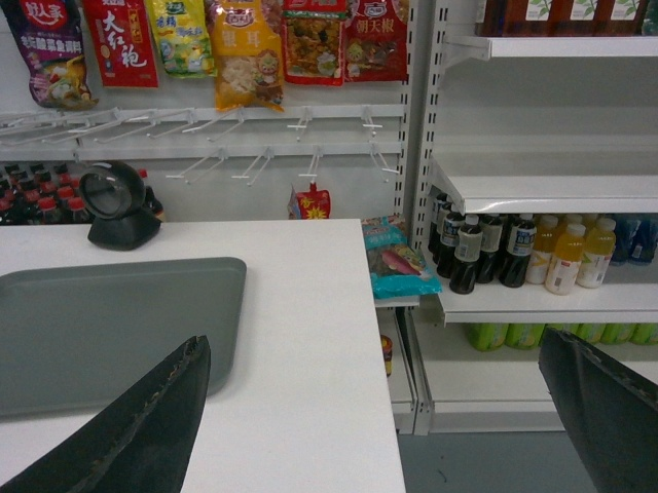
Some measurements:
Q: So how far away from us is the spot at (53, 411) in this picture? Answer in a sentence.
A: It's roughly 38.9cm from the lens.
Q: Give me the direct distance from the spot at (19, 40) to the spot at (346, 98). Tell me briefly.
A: About 75.6cm, straight-line.
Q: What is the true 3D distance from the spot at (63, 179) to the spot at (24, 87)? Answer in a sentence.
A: I'd say 22.8cm.
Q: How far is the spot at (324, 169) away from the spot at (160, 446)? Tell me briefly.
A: Somewhere around 109.7cm.
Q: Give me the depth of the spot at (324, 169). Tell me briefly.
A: 114.1cm from the camera.
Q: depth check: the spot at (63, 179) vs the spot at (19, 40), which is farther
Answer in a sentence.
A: The spot at (63, 179) is farther.
